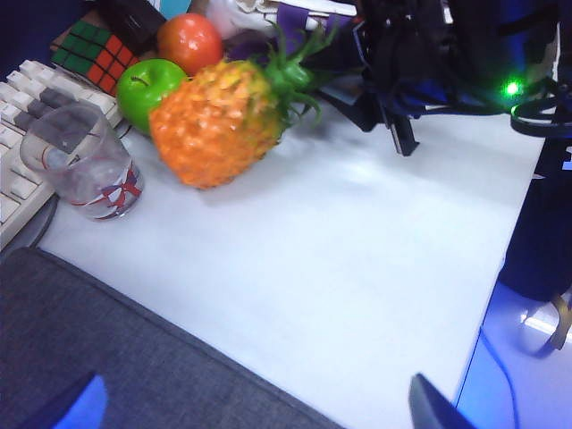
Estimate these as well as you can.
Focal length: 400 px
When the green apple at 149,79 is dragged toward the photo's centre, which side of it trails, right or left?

Left.

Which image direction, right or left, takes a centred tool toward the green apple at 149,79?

Left.

